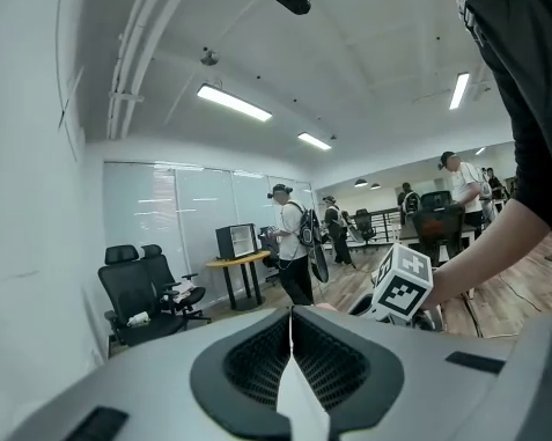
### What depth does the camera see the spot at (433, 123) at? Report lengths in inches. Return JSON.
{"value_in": 122.3}

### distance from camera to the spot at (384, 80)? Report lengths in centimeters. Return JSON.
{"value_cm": 259.3}

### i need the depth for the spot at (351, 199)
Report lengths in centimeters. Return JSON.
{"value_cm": 512.2}

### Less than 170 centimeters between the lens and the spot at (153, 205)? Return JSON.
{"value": false}

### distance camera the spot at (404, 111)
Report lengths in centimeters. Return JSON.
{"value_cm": 349.0}

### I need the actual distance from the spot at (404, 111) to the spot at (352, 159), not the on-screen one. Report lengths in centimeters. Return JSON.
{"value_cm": 197.2}

